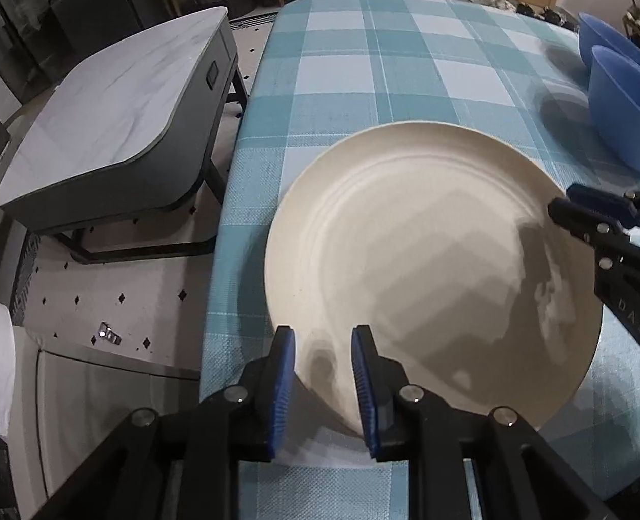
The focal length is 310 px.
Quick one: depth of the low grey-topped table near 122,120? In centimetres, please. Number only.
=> 41.8
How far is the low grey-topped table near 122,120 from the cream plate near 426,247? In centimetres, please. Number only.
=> 52.7
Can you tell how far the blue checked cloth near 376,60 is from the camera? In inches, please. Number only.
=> 10.8
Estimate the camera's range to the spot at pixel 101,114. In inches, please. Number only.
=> 17.5
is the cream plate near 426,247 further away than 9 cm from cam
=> yep
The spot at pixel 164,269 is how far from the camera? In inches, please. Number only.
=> 26.8
